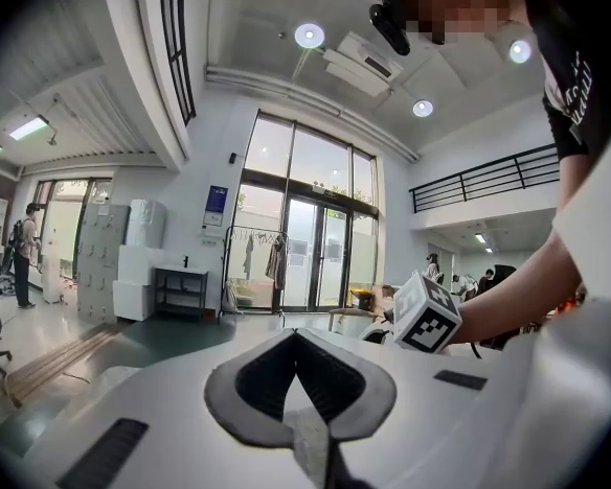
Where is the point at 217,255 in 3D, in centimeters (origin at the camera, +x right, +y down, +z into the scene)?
(-133.2, 15.8, 217.5)

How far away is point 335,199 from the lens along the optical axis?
3.39 metres

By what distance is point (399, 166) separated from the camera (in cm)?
411.6

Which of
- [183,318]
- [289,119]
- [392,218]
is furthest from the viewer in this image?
[392,218]

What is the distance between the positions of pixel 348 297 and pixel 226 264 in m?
2.62

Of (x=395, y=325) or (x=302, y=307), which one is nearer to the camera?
(x=395, y=325)

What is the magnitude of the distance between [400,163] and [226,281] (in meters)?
5.46

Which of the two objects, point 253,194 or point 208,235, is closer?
point 208,235

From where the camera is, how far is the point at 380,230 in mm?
3776

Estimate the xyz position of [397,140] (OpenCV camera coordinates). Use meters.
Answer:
(2.476, -2.795, 3.561)

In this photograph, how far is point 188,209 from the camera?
6.686 feet

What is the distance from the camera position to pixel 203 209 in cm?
213.1

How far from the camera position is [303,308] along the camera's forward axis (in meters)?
2.96

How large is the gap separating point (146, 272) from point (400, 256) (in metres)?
5.01

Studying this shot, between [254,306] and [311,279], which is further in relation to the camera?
[311,279]

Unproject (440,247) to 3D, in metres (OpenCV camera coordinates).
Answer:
(4.923, 0.042, 4.847)

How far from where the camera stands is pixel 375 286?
328.0 centimetres

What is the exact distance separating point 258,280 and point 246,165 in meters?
2.13

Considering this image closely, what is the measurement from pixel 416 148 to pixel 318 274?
470.8 cm

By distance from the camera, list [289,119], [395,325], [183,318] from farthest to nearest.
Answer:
[289,119]
[183,318]
[395,325]

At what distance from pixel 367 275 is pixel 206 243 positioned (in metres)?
3.46

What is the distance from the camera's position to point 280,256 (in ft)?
7.76

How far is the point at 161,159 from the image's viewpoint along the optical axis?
1.62m
